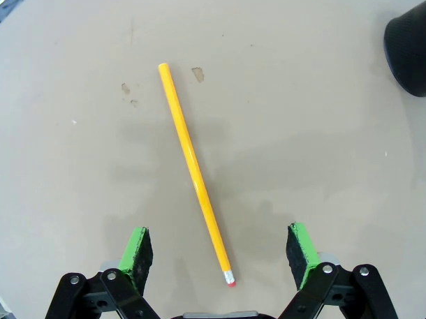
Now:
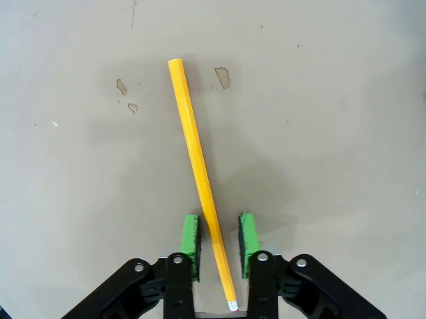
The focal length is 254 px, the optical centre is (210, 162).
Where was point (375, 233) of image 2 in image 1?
[351, 195]
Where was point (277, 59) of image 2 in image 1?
[237, 57]
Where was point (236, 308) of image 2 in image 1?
[232, 279]
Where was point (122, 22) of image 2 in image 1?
[124, 43]
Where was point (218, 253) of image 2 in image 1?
[209, 219]
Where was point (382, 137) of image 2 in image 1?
[335, 106]
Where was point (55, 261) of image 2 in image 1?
[68, 248]
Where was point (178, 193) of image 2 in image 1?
[172, 168]
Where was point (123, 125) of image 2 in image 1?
[127, 117]
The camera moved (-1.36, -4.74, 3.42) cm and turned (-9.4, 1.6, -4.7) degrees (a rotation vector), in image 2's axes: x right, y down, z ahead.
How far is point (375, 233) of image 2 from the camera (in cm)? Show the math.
Same point in image 1: (351, 195)
Lens distortion: too large to triangulate
Depth by eye: about 15.6 cm
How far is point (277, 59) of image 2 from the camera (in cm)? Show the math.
Same point in image 1: (237, 57)
Lens distortion: too large to triangulate
Depth by eye: about 12.6 cm
